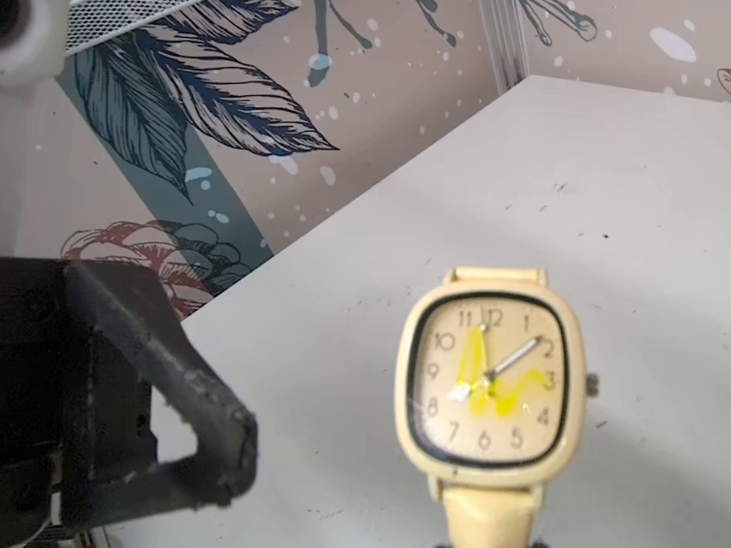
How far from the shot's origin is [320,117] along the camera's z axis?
70.7 centimetres

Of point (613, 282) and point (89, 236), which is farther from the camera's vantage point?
point (89, 236)

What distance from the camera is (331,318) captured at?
529mm

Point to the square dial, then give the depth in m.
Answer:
[494,383], 0.087 m

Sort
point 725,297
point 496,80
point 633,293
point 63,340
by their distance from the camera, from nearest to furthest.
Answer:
point 63,340 → point 725,297 → point 633,293 → point 496,80

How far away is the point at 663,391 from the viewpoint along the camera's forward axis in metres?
0.324

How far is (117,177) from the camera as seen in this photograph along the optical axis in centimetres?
62.0

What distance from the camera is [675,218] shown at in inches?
17.13

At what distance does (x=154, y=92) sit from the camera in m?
0.612

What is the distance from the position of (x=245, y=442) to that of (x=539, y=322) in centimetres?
6.5

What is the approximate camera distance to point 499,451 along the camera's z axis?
85mm

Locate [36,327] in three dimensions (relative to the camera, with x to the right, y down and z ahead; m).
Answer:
(-0.081, 0.013, 0.157)

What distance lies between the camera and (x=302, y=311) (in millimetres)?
555

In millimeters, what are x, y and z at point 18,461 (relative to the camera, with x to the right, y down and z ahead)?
(-85, 45, 157)

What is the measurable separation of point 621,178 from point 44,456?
1.688 ft

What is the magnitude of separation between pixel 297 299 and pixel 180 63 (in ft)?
0.870

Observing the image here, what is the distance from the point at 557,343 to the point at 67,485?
0.460ft

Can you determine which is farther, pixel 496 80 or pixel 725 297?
pixel 496 80
